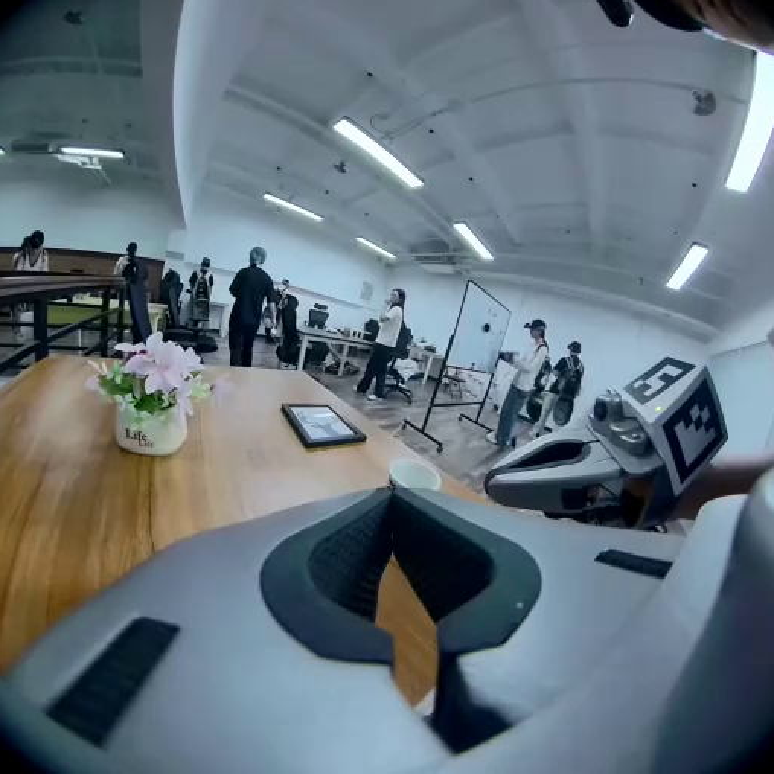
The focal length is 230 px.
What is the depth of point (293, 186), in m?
3.63
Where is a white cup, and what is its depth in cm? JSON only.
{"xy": [413, 474], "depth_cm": 34.0}
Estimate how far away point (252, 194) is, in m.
3.81
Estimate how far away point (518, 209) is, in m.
3.08
